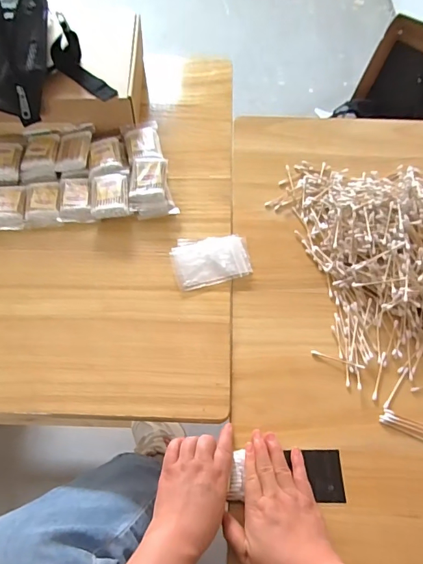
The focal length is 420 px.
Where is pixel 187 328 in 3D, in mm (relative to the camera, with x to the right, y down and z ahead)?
(-34, 67, 582)

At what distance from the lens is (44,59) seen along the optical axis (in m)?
0.747

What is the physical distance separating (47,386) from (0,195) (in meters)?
0.356

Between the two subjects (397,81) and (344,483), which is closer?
(344,483)

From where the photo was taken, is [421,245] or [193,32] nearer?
[421,245]

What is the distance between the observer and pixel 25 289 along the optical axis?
0.617m

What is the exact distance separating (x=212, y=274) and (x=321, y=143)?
1.200 feet

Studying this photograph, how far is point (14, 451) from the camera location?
0.978 meters

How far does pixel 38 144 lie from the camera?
750mm

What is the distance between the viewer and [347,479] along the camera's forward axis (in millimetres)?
479

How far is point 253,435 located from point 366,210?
365 millimetres

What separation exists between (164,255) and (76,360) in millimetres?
209

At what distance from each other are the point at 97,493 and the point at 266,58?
1946mm

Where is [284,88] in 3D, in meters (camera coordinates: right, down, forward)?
(0.287, -0.749, 1.785)

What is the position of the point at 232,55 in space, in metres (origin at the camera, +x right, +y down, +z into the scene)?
(0.087, -0.969, 1.976)

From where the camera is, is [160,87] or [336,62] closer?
[160,87]

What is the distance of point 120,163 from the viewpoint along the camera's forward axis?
2.362 feet

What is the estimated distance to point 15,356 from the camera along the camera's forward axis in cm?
54.8

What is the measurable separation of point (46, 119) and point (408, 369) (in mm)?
686

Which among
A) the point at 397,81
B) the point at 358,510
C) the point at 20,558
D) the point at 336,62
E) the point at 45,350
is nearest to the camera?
the point at 20,558

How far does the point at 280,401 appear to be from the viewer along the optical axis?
1.751ft

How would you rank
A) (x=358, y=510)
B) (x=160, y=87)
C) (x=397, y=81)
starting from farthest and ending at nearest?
(x=160, y=87)
(x=397, y=81)
(x=358, y=510)

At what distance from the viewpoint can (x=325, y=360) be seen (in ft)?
1.853
